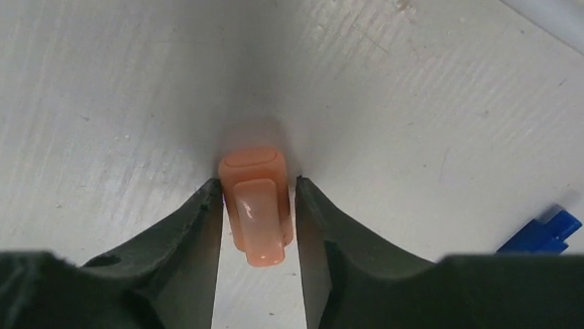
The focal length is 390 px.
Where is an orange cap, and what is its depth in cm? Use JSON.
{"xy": [253, 175], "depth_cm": 13.7}
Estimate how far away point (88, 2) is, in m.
0.12
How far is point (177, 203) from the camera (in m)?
0.15
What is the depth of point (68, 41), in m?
0.12
